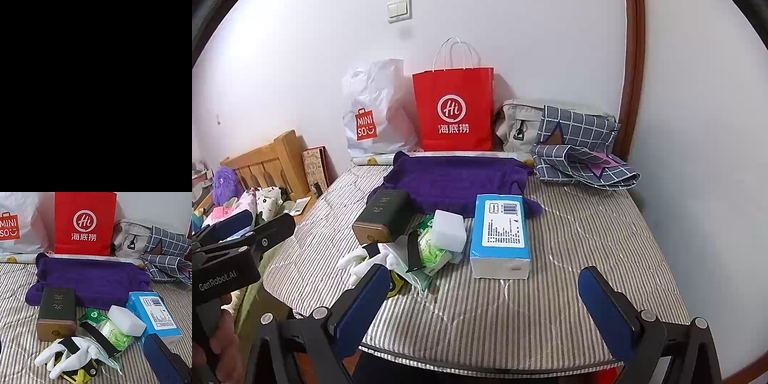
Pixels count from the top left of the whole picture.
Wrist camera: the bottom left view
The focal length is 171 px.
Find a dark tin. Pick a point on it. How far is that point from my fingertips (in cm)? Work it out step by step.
Where the fingertips would meet: at (72, 330), depth ≈ 13.1 cm
Dark tin: at (57, 315), depth ≈ 34.4 cm
Ahead = object depth - fingertip depth = 34.4 - 13.1 = 21.3 cm
Right of the fingertips ≈ -3.0 cm
Down from the fingertips ≈ 2.5 cm
Distance = √(ahead² + right² + down²) = √(21.3² + (-3.0)² + 2.5²) = 21.7 cm
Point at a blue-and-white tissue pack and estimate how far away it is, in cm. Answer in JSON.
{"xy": [155, 317], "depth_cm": 35.6}
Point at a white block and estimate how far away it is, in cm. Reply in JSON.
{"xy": [126, 320], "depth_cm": 33.4}
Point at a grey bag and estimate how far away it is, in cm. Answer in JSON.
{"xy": [129, 239], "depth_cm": 66.3}
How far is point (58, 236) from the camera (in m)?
0.644
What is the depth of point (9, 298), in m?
0.473
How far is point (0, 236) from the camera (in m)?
0.572
